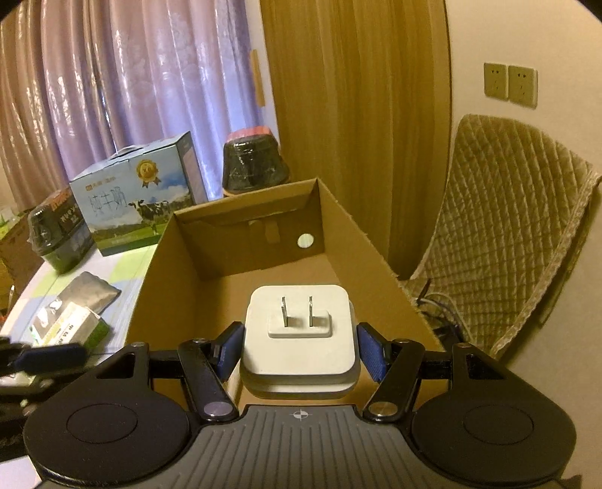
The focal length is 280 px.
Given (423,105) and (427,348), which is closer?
(427,348)

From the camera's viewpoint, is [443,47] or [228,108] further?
[228,108]

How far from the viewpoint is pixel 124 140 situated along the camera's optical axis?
119.6 centimetres

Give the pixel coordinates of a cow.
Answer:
[139, 204]

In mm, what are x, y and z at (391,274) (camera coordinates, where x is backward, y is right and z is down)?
(-204, 69, 10)

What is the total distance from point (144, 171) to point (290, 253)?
1.066ft

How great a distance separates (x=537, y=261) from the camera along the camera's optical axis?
0.401 meters

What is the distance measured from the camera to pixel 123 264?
51.6 centimetres

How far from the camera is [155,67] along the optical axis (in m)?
1.049

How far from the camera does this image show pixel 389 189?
2.520 ft

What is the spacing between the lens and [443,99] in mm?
624

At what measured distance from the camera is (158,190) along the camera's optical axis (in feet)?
1.612

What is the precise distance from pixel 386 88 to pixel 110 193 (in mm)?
687

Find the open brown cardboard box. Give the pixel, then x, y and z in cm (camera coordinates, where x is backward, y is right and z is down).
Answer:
(241, 278), at (-42.9, -8.9, 2.8)

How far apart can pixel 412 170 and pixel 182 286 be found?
693mm

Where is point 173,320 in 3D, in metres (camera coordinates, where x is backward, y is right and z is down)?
(-0.285, -0.138, 0.066)

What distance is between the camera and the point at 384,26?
494 millimetres

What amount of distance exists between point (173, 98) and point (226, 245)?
4.006ft
